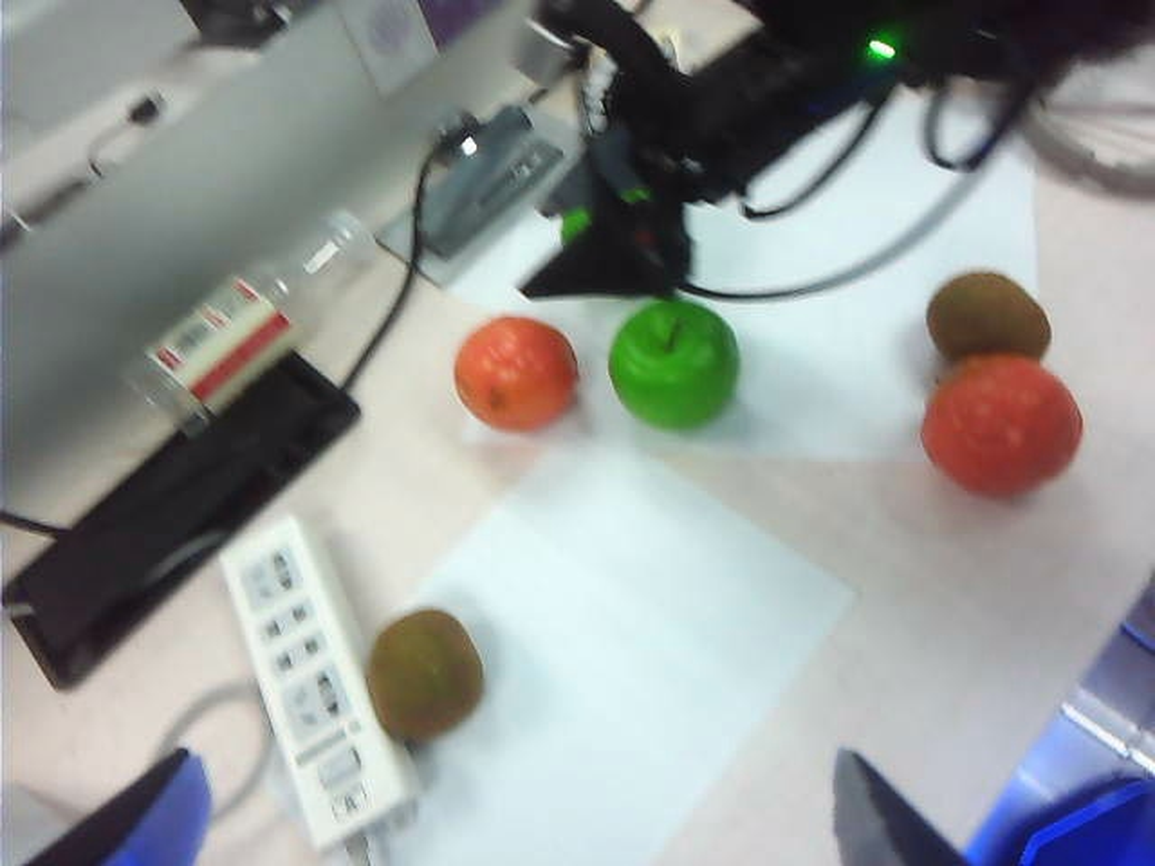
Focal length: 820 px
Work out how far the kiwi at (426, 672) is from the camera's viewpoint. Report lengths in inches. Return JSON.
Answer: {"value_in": 17.0}
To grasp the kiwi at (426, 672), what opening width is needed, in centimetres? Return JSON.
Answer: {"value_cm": 6.1}
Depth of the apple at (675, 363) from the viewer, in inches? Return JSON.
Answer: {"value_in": 18.7}
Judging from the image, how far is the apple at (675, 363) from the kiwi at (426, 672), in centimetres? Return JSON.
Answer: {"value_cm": 21.9}
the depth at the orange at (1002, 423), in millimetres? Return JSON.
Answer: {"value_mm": 414}
